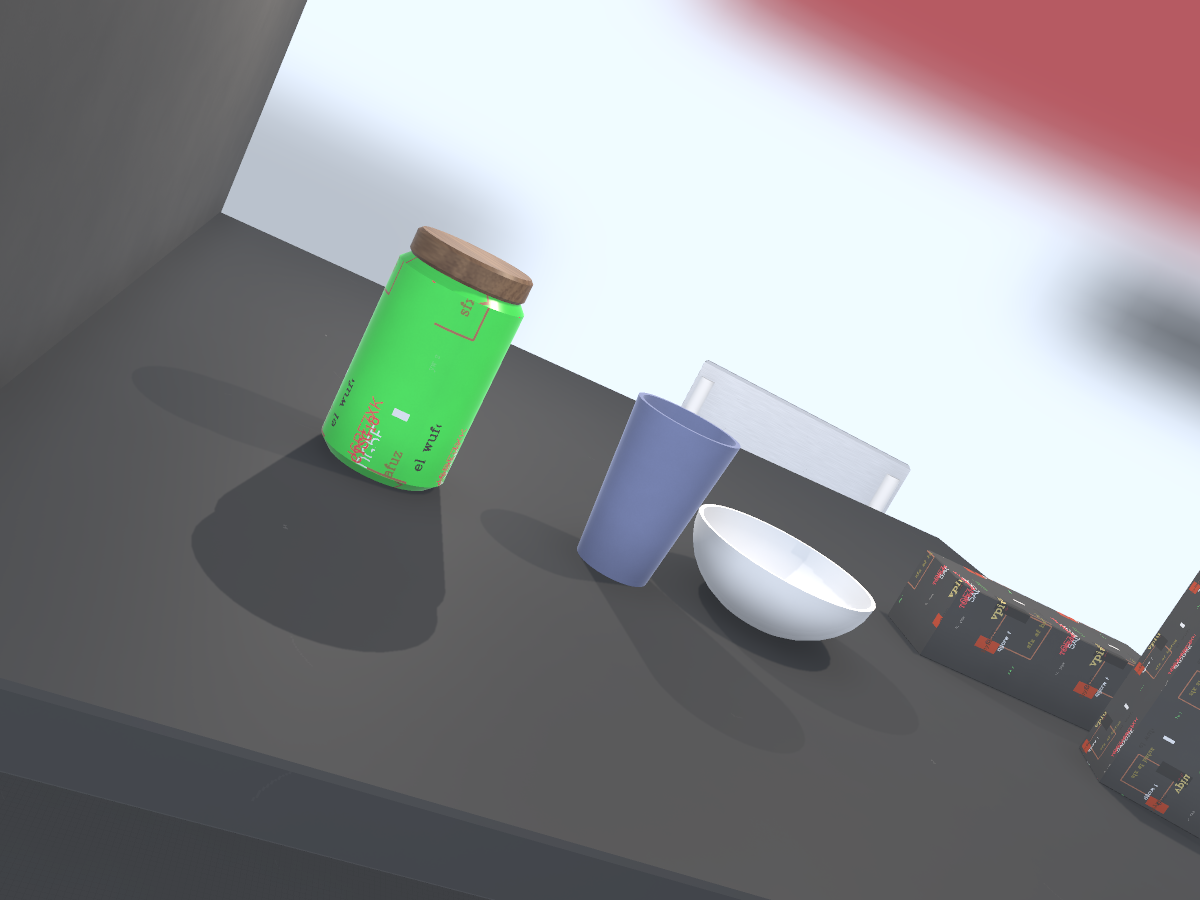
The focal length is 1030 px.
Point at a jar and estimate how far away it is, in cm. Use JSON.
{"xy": [426, 361], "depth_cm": 55.3}
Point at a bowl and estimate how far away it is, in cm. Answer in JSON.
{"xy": [769, 591], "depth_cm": 61.9}
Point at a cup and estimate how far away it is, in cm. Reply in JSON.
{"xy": [653, 488], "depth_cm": 59.4}
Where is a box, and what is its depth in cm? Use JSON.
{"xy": [1010, 641], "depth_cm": 79.4}
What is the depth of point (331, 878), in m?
1.48
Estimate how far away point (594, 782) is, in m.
0.39
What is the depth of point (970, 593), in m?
0.78
